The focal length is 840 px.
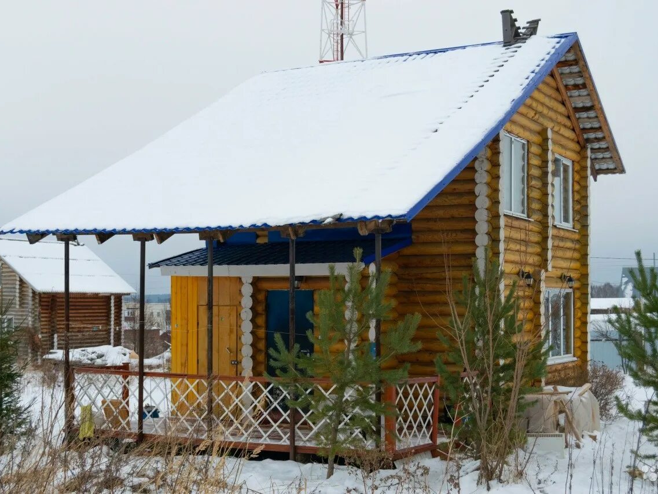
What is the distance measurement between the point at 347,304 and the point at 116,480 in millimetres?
5704

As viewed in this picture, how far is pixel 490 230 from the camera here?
43.0 feet

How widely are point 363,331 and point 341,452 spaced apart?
252cm

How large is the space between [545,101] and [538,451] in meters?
6.76

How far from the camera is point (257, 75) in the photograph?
19.0 metres

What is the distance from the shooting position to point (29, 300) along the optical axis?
1338 inches

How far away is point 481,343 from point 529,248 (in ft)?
14.6

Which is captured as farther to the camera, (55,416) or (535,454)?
(535,454)

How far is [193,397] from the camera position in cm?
1378

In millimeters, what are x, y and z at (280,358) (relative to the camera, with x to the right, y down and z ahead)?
(-576, 1323, 9936)

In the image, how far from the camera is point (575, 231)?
57.1 ft

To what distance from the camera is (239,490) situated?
715cm

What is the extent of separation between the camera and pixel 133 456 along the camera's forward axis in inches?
282

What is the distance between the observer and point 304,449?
10.9 metres

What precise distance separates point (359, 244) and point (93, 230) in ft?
13.0

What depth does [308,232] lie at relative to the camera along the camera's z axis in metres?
14.0

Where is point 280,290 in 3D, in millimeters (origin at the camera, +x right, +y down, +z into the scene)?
(-784, 709, 13697)

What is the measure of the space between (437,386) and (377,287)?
2.27 metres

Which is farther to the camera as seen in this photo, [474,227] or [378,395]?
[474,227]

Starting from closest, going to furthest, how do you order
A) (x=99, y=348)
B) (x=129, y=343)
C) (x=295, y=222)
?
1. (x=295, y=222)
2. (x=99, y=348)
3. (x=129, y=343)

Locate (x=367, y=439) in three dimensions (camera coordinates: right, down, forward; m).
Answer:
(0.47, 2.35, 10.24)

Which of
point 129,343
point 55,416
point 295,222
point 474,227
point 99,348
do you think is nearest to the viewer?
point 55,416

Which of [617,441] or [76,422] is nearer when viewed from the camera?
[76,422]
